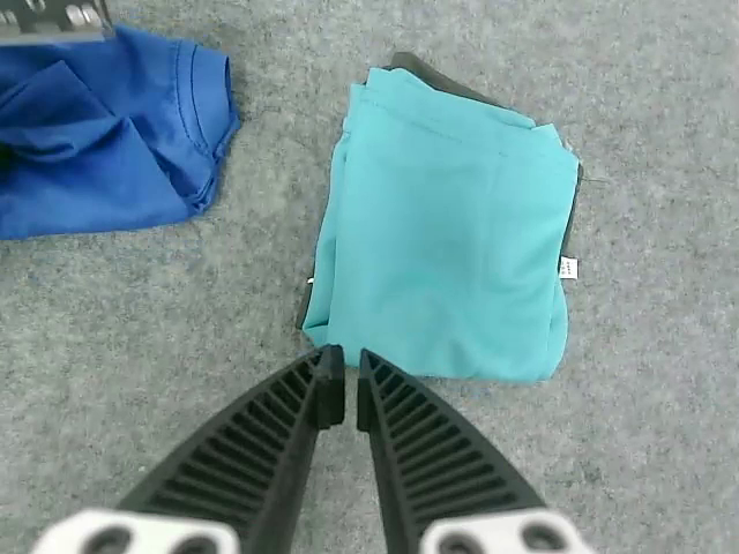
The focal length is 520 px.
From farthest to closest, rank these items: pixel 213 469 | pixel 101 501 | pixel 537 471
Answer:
pixel 537 471
pixel 101 501
pixel 213 469

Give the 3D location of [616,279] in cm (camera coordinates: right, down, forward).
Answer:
(17.1, 0.1, 37.9)

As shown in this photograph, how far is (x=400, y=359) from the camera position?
29.7 centimetres

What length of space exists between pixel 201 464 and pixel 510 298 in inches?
9.67

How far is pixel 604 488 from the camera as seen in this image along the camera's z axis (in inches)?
13.98

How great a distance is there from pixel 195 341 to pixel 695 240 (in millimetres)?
371

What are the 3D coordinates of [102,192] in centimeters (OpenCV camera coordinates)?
(-14.4, -4.4, 27.0)

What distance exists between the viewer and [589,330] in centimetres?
36.8

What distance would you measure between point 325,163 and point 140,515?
10.66 inches

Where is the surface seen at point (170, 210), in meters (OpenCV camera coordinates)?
(-0.114, -0.036, 0.282)

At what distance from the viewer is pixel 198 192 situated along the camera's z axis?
0.291m

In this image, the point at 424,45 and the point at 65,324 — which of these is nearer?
the point at 65,324

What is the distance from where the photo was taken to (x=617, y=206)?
387 millimetres

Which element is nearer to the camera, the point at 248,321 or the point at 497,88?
the point at 248,321

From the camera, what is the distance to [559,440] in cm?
35.0

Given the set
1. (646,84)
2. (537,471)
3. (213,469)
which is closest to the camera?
(213,469)

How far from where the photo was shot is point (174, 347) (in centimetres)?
28.7

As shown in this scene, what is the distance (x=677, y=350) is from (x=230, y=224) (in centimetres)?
33.0

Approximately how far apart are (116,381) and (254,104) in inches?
6.95

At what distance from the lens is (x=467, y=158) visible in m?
0.301

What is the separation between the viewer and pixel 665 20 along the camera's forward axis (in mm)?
425

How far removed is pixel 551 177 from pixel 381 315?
0.134 metres
